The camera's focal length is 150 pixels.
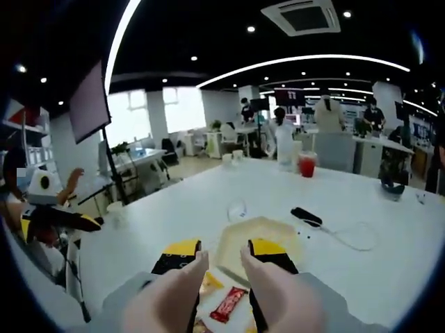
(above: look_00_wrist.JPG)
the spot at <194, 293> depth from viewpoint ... 6 cm
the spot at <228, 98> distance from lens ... 637 cm
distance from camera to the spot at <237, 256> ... 32 cm
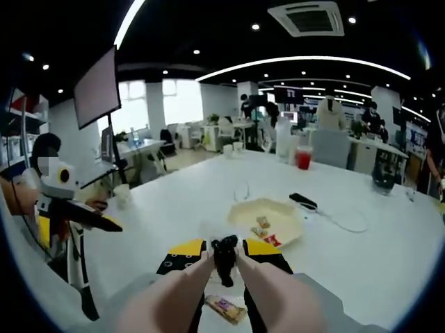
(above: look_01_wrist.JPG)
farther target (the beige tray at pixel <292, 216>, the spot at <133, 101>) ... The spot at <133, 101>
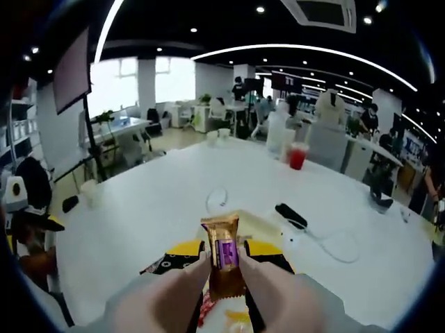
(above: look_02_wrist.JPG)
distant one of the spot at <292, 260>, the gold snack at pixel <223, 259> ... The spot at <292, 260>
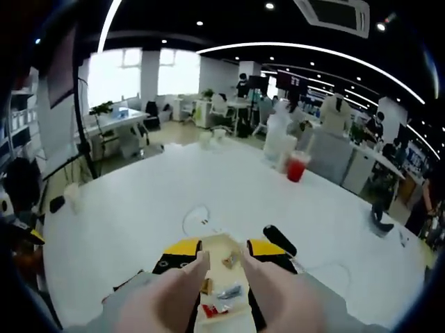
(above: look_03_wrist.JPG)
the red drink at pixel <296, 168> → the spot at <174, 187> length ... 50 cm
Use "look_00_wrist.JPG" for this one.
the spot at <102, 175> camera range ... 75 cm
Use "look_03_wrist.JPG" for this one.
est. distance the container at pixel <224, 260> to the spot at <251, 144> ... 302 cm
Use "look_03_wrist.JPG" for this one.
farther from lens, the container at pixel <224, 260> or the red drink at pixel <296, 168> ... The red drink
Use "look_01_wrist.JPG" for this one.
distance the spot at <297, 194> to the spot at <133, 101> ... 508 cm
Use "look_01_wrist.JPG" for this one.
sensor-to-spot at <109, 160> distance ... 69 cm
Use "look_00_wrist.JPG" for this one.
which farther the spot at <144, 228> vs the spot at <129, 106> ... The spot at <129, 106>
